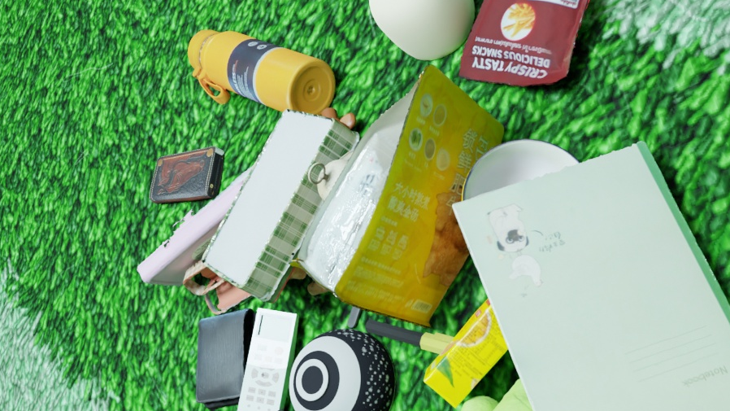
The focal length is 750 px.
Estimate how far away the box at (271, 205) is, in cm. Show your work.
Edges: (328, 118), (234, 286)
Actual span across the line of sight ≈ 20.8 cm
Apparent span = sqrt((328 - 234)^2 + (286 - 118)^2) = 193 px
Distance from the camera = focal length * actual span / apparent span = 750 * 20.8 / 193 = 80.8 cm
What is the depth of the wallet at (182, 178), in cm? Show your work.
Edges: (152, 176), (221, 176)
Actual span across the line of sight ≈ 9.7 cm
Apparent span = 221 - 152 = 69 px
Distance from the camera = focal length * actual span / apparent span = 750 * 9.7 / 69 = 105.4 cm
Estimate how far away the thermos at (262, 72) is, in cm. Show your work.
Edges: (189, 62), (335, 81)
Actual span across the line of sight ≈ 19.0 cm
Apparent span = sqrt((335 - 189)^2 + (81 - 62)^2) = 147 px
Distance from the camera = focal length * actual span / apparent span = 750 * 19.0 / 147 = 96.9 cm
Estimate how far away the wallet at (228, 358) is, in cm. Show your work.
Edges: (227, 312), (222, 406)
Actual span across the line of sight ≈ 11.6 cm
Apparent span = sqrt((227 - 222)^2 + (406 - 312)^2) = 94 px
Distance from the camera = focal length * actual span / apparent span = 750 * 11.6 / 94 = 92.6 cm
